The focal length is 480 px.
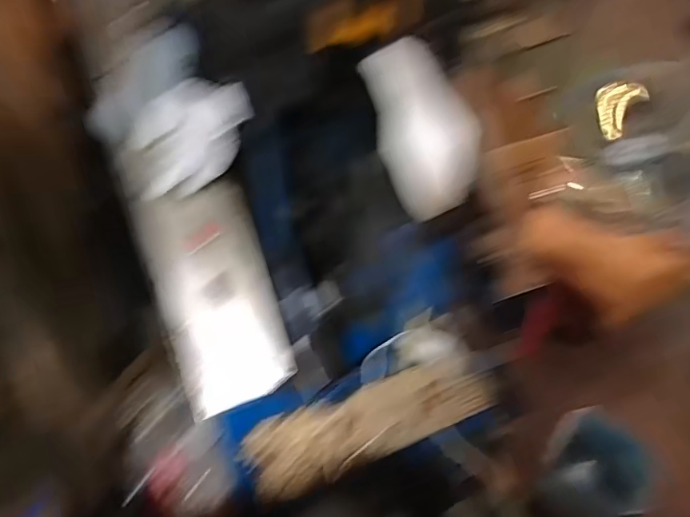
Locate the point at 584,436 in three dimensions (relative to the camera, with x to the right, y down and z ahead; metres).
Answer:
(0.560, 0.418, 1.136)

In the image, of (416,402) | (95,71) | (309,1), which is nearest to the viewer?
(309,1)

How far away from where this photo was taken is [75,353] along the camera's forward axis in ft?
2.74

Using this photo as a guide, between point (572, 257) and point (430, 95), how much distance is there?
2087 mm

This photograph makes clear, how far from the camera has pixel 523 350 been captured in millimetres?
1278

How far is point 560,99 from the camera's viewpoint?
5.044 feet

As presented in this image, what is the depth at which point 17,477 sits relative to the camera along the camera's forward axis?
0.61 m

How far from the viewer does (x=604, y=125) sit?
1452 mm

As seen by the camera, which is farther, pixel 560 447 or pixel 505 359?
pixel 505 359

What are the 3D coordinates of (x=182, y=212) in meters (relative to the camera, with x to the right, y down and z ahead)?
(-0.256, -0.073, 0.767)

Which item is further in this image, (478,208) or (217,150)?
(478,208)

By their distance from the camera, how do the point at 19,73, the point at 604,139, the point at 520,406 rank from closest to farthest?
the point at 19,73 < the point at 520,406 < the point at 604,139

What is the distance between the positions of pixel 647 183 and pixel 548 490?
93.4 cm

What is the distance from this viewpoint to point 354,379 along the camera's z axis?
2.812 ft

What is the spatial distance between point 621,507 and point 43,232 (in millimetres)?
1293

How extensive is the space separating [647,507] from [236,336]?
97.3 cm

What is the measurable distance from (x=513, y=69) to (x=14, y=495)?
87.11 inches

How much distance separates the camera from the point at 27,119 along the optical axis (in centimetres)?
75.4

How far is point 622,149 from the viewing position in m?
1.44

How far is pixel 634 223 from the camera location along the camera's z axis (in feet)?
5.31

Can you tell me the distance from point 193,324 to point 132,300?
26.2 cm

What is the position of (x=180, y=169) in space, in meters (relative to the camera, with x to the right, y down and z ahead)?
(-0.213, -0.115, 0.627)
